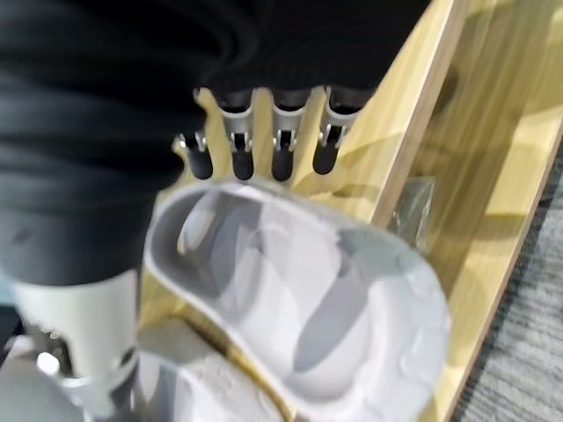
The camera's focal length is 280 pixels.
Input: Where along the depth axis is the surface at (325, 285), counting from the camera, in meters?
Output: 0.152 meters
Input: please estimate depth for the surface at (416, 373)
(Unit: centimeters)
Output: 9.8 centimeters
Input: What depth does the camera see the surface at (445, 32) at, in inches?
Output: 5.3 inches
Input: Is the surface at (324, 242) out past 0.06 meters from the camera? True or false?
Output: True
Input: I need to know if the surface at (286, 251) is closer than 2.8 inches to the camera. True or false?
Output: False
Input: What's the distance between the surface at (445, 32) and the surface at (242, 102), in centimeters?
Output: 11.0 centimeters
